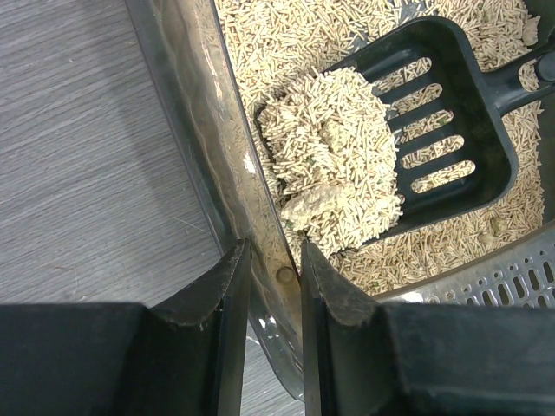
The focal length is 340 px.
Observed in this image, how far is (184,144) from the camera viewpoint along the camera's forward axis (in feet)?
0.48

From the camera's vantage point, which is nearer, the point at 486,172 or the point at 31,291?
the point at 486,172

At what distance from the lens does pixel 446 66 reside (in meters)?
0.18

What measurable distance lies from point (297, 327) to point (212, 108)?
10.0 centimetres

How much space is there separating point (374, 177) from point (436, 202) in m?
0.04

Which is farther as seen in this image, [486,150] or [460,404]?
[486,150]

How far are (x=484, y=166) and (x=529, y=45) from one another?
0.431 ft

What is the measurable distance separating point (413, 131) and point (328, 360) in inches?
6.54

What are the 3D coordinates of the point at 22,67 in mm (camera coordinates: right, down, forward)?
(-146, -81, 191)

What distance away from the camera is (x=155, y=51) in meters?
0.14

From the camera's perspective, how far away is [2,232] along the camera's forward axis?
0.644ft

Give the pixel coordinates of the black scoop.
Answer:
(451, 131)

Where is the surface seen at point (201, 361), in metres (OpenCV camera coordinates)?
(-0.012, 0.025, 0.055)

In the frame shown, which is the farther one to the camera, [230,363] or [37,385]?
[230,363]

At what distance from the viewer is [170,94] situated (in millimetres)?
140

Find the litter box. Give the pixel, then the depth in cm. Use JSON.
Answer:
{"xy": [186, 131], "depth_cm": 14.3}

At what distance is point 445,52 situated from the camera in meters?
0.17

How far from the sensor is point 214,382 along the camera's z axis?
0.07 meters

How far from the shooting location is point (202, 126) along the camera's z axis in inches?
5.51
